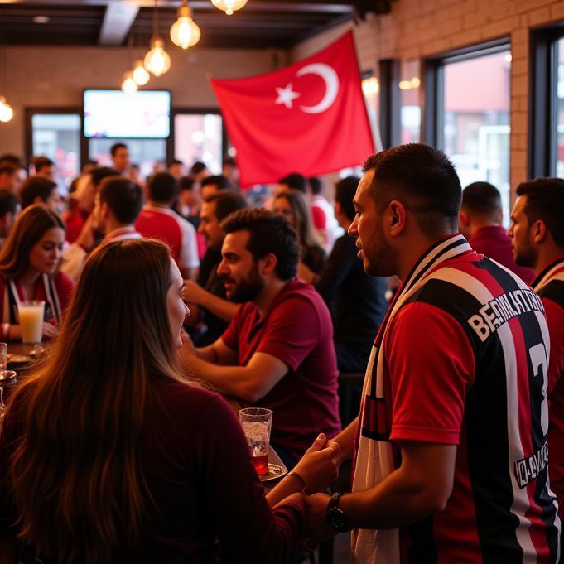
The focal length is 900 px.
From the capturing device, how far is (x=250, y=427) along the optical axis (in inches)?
90.0

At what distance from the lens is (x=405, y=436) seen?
1764 millimetres

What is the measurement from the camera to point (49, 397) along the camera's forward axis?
1.67 m

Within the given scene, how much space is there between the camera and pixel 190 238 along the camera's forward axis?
6210mm

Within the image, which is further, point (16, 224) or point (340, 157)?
point (340, 157)

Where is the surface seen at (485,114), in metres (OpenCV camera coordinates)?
(1.77, -1.45, 7.88)

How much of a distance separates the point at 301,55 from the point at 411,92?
194 inches

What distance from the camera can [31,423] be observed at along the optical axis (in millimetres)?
1676

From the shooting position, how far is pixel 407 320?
1.84 metres

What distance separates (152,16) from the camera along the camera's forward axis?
11.6 m

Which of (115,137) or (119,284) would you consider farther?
(115,137)

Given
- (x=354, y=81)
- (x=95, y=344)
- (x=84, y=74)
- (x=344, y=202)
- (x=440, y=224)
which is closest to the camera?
(x=95, y=344)

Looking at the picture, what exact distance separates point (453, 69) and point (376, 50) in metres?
1.48

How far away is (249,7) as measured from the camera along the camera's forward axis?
1036 centimetres

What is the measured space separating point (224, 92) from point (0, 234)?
2251mm

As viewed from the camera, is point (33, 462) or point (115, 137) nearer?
point (33, 462)

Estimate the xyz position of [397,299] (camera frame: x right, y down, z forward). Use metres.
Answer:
(0.25, 0.04, 1.99)

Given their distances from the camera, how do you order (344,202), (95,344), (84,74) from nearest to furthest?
(95,344) < (344,202) < (84,74)

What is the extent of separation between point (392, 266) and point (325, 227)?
19.1 feet

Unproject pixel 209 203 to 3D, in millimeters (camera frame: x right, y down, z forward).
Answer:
(-437, -477, 5431)

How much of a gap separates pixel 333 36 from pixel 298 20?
1.63ft

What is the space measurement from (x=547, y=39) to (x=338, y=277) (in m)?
2.97

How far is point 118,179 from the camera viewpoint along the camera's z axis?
4905mm
